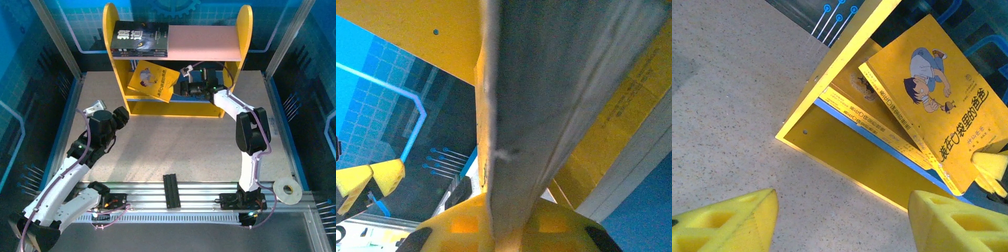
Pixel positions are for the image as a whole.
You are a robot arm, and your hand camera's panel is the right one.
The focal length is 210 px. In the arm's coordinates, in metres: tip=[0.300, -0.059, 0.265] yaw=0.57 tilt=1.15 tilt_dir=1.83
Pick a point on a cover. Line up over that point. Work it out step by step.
Cover: pixel (934, 100)
Where the gripper would land: (733, 237)
Offset right in the image ≈ 0.159 m
Offset up in the image ≈ 0.152 m
Image right, in the arm's axes = (cos(yaw), sin(yaw)) = (cos(0.57), sin(0.57)) = (0.842, 0.540)
Image up, in the arm's axes = (-sin(yaw), cos(yaw)) = (-0.540, 0.842)
Move = offset right * image right + offset up * image up = 0.159 * (0.842, 0.540) + 0.152 * (-0.540, 0.842) = (0.052, 0.214) m
Goal = tip + move = (0.300, -0.059) + (0.052, 0.214) = (0.352, 0.155) m
Length of the move = sqrt(0.052^2 + 0.214^2) = 0.220 m
Already lined up (within 0.02 m)? 0.220 >= 0.02, so no
